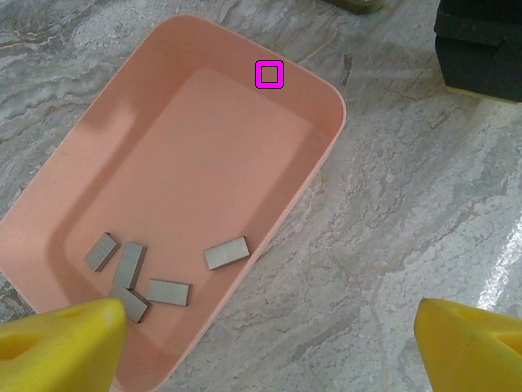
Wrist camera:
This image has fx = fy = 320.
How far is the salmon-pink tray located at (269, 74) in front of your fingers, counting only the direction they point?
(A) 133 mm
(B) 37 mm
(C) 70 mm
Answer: (A) 133 mm
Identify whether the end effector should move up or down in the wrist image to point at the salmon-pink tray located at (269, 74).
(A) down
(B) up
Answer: (B) up
